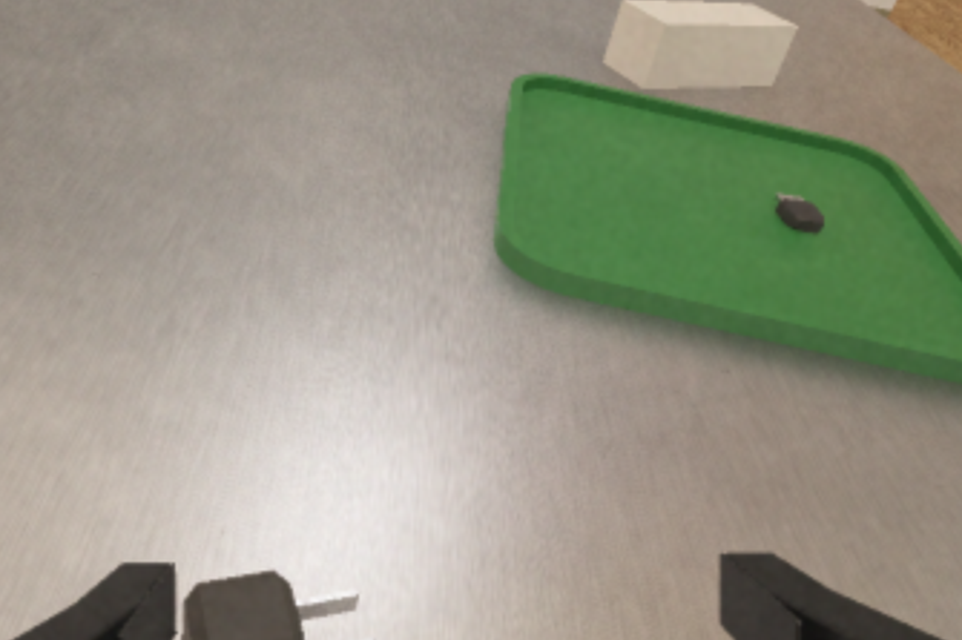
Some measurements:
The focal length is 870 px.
required lateral move for the tray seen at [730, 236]: right
Camera frame vertical offset sign from the gripper axis for the tray: up
the plug seen at [799, 213] distance (gripper tips) (centimeters): 33.5
the spot at [506, 248] lateral side vs the fingertips: right
Gripper-view vertical move to the spot at [506, 248]: up
the spot at [47, 391] relative offset (hand frame) (centimeters): left 11.3, up 2.3, forward 9.8
